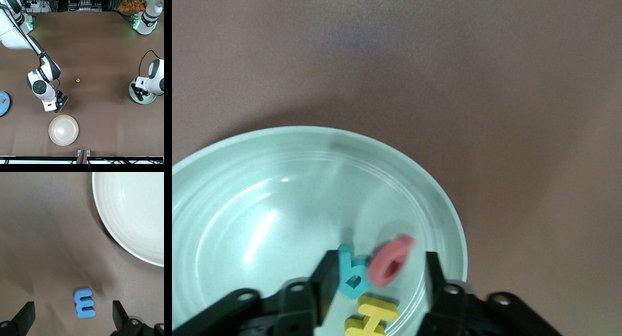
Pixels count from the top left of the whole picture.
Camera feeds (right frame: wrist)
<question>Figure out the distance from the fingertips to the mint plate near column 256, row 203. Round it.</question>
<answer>Approximately 9 centimeters</answer>
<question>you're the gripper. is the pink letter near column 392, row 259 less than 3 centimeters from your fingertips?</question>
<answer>Yes</answer>
